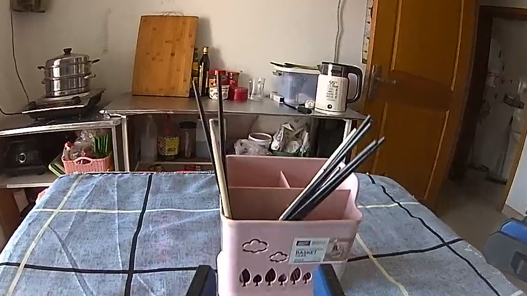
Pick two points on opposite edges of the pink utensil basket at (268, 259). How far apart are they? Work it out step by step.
Real size ≈ 13.7 cm
Edges: (221, 228), (355, 234)
Size in pixels = √((355 - 221)² + (234 - 228)²) = 134 px
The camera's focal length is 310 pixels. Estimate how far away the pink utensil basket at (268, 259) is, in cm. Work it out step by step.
Distance from the camera = focal length × real size / size in pixels = 310 × 13.7 / 134 = 31.7 cm
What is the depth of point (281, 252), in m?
0.30
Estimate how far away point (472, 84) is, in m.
2.50
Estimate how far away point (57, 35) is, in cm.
120.0
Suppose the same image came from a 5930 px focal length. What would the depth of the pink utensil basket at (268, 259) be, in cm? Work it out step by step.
Distance from the camera = focal length × real size / size in pixels = 5930 × 13.7 / 134 = 606.3 cm
